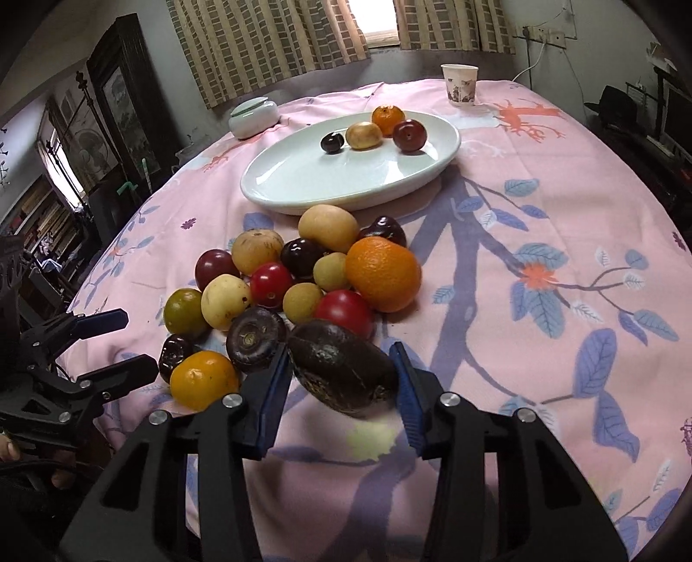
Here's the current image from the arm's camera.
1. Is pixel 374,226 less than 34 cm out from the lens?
yes
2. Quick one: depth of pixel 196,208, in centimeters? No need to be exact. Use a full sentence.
The distance between the lens and pixel 196,208 is 35 cm.
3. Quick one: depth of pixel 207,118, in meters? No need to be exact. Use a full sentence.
Looking through the camera, pixel 207,118 is about 1.25 m away.
